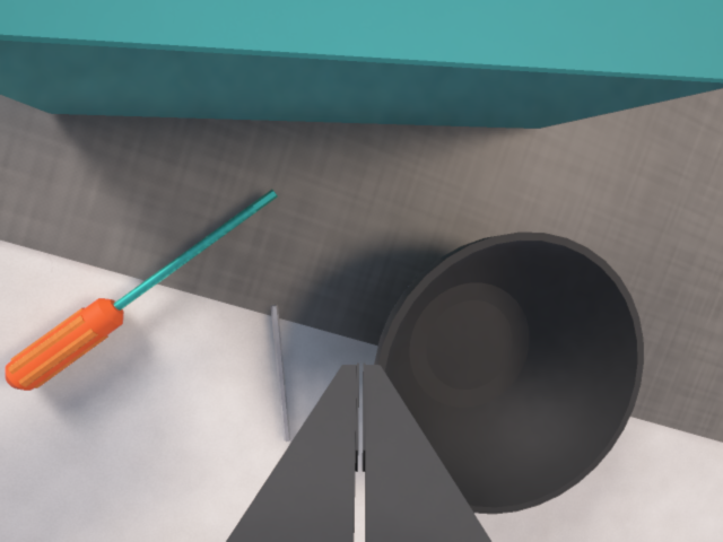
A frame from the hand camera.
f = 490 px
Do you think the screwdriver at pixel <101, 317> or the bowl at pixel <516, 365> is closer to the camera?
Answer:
screwdriver
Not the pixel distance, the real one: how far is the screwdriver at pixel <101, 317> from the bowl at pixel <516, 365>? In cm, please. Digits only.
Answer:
18.0
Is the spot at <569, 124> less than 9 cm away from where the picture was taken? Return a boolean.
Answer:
false
